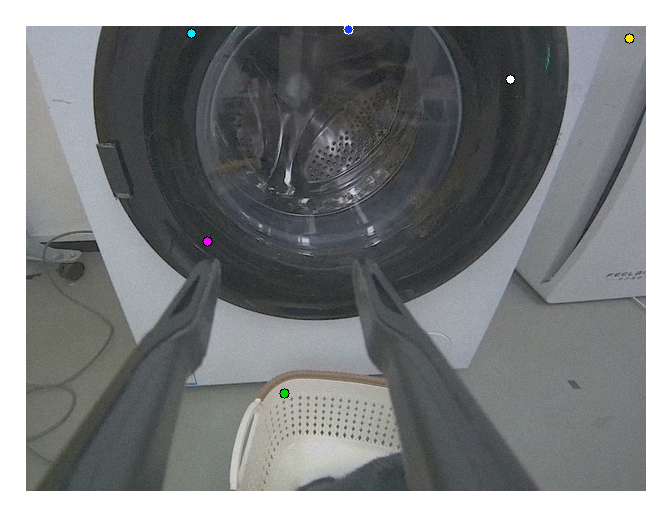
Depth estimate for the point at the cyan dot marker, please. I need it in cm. approximately 29.8 cm
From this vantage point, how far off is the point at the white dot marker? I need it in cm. approximately 36.1 cm
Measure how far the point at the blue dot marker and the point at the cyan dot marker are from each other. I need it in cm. approximately 16.2 cm
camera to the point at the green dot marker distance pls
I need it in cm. approximately 52.2 cm
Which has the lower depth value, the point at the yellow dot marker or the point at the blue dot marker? the point at the blue dot marker
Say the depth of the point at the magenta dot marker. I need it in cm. approximately 41.9 cm
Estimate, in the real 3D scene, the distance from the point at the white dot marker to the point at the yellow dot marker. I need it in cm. approximately 47.9 cm
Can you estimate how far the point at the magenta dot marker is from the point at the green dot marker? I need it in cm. approximately 26.8 cm
